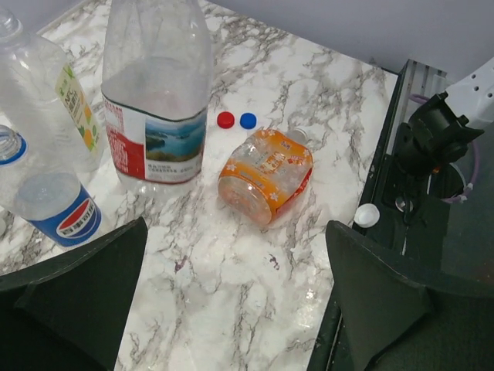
### The tall bottle at column 42, row 191 would linger in the frame longest under a pan in which direction, left or right?
Left.

### If a curtain were drawn across the photo starting from the left edge, would the tall bottle at column 42, row 191 be hidden before the centre is?
Yes.

